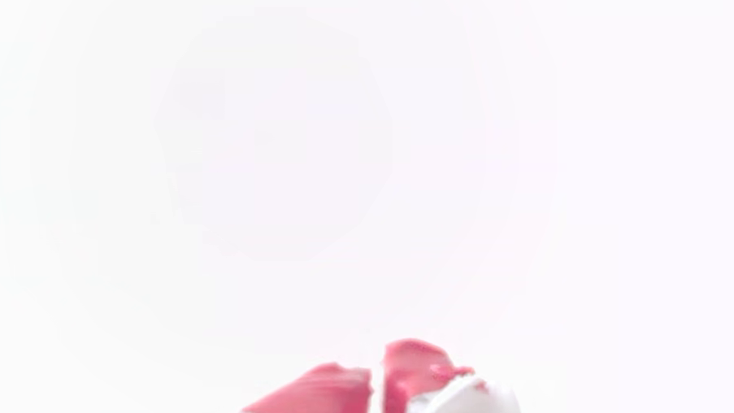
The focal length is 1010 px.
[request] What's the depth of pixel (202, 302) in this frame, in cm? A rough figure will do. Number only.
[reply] 30
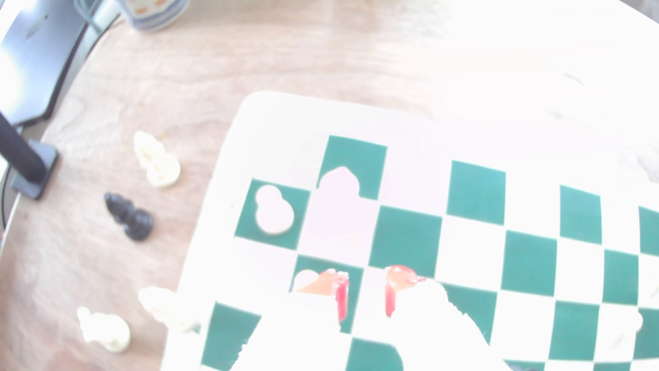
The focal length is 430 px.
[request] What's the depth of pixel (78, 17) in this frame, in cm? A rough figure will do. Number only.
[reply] 32
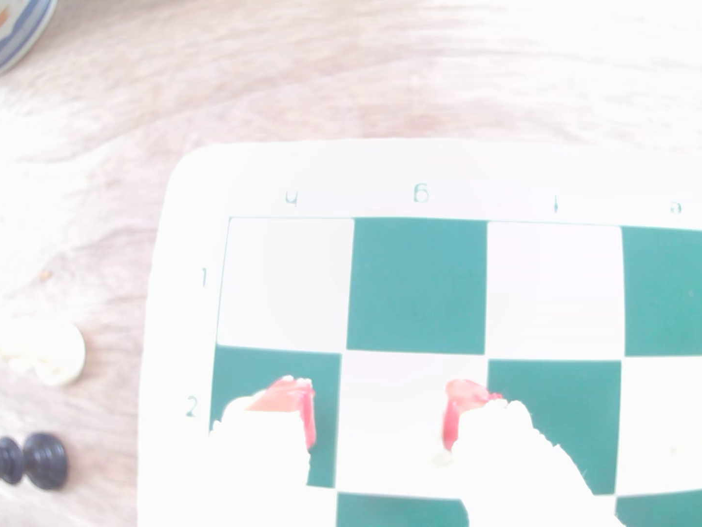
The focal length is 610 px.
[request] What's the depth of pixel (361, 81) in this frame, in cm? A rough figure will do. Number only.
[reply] 18
